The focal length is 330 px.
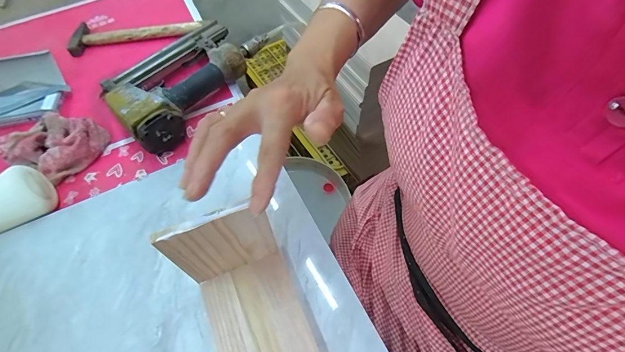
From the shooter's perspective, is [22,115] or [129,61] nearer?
[22,115]

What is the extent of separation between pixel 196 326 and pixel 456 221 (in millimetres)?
263

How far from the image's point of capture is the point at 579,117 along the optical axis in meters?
0.151

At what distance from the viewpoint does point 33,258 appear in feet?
1.183

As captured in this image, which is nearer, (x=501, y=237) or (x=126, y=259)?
(x=501, y=237)

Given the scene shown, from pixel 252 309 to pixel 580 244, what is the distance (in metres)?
0.266

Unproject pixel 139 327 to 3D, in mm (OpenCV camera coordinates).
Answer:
(-171, 149, 320)

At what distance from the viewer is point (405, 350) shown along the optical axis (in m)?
0.345

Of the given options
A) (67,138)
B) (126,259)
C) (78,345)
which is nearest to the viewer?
(78,345)

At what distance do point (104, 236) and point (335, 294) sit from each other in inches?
10.65

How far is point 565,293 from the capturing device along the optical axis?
0.149 m

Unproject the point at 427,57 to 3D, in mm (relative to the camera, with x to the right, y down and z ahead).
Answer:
(70, -73, 206)

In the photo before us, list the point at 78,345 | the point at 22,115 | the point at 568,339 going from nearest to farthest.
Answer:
the point at 568,339 < the point at 78,345 < the point at 22,115

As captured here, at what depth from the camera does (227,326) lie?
0.313 meters

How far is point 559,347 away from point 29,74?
2.326ft

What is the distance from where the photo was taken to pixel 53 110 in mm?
495

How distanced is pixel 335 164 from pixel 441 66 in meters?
0.680

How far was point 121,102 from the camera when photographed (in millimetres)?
420

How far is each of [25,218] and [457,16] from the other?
0.485 metres

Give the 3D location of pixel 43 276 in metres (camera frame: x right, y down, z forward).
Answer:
(-0.290, 0.108, 0.348)

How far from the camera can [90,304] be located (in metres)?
0.332

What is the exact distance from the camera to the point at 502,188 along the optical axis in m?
0.162

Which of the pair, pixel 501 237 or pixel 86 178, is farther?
pixel 86 178
